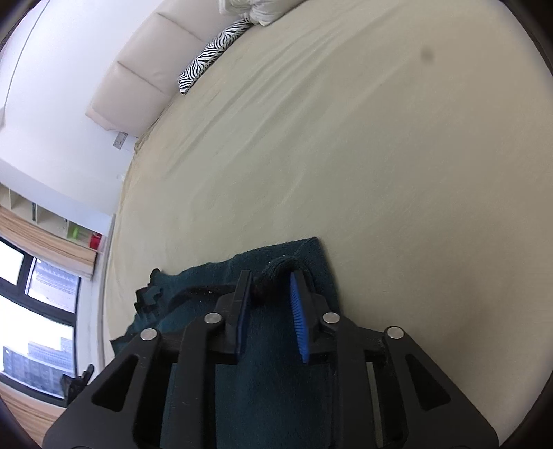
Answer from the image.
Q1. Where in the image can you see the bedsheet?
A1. [328, 155]

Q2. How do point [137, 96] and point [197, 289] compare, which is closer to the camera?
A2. point [197, 289]

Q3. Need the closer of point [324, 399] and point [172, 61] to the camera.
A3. point [324, 399]

